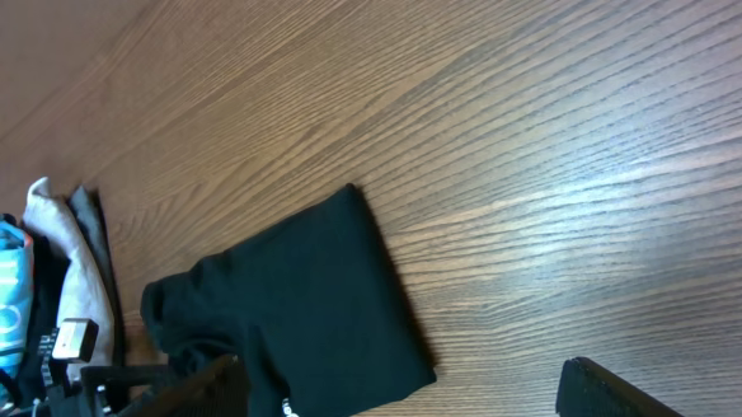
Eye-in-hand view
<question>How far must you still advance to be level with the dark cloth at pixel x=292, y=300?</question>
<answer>About 24.9 centimeters along the axis.</answer>
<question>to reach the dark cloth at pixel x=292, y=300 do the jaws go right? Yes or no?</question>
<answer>No.</answer>
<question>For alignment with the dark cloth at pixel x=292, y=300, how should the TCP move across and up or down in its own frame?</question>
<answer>It's 10.5 centimeters left and 15.1 centimeters down in the gripper's frame.</answer>
